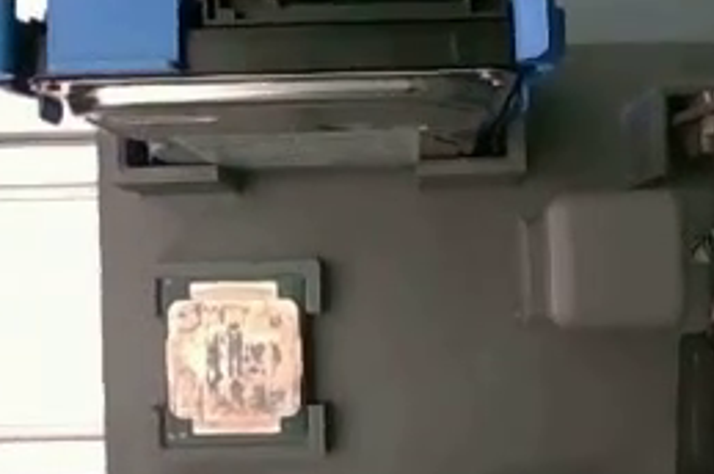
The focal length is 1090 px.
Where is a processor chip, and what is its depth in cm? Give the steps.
Location: (232, 345)
Edge pixels: (234, 282), (234, 434)
Size in pixels = 434 - 282 = 152 px
Actual size ≈ 4.9 cm
Depth = focal length * actual size / size in pixels = 1090 * 4.9 / 152 = 35.1 cm
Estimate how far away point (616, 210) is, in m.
0.229
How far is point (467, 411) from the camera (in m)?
0.363
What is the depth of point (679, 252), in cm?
22.9
